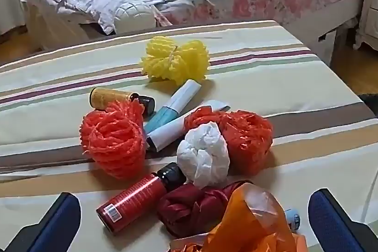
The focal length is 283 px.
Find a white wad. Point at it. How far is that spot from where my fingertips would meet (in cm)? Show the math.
Where the fingertips would meet: pixel (192, 190), depth ≈ 13.1 cm
White wad: pixel (203, 155), depth ≈ 19.1 cm
Ahead = object depth - fingertip depth = 19.1 - 13.1 = 6.0 cm
Right of the fingertips ≈ 0.8 cm
Down from the fingertips ≈ -0.8 cm
Distance = √(ahead² + right² + down²) = √(6.0² + 0.8² + (-0.8)²) = 6.1 cm
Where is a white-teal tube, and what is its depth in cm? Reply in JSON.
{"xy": [171, 107], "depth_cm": 27.5}
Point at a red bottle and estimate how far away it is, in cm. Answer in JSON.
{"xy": [139, 199], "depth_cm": 18.7}
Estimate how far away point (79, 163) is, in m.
0.24
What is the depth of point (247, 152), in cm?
19.7
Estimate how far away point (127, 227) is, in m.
0.19
